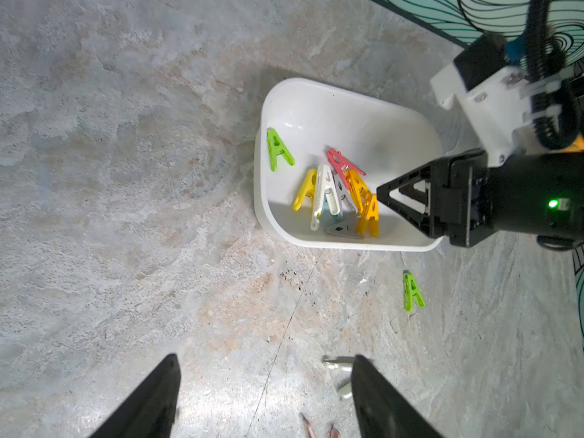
farthest of the surface at [533, 142] and the surface at [168, 36]: The surface at [168, 36]
closer to camera (the surface at [359, 252] vs the surface at [56, 146]): The surface at [56, 146]
the surface at [75, 370] depth: 19.6 centimetres
Distance (the surface at [56, 146], the surface at [448, 83]): 35.5 centimetres
depth of the surface at [448, 83]: 22.2 centimetres
distance from camera to the surface at [485, 191]: 21.1 centimetres
the surface at [485, 191] to the surface at [359, 252] straight line: 16.1 centimetres
